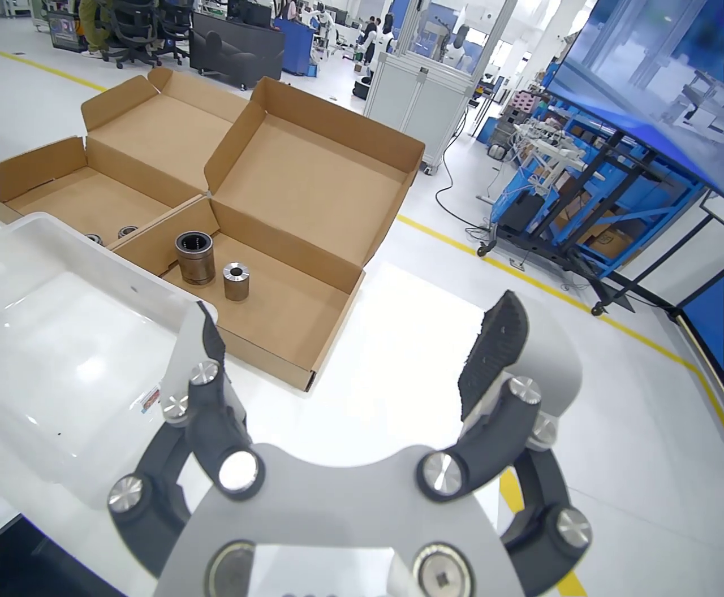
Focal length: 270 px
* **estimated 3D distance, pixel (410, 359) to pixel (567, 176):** 2.37 meters.
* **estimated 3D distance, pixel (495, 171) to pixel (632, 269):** 2.00 meters.
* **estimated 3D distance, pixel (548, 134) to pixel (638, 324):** 1.57 meters.
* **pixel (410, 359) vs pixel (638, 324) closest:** Pixel (410, 359).
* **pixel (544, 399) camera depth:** 0.08 meters.
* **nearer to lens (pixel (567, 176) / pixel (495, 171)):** Pixel (567, 176).
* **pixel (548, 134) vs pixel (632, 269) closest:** Pixel (548, 134).
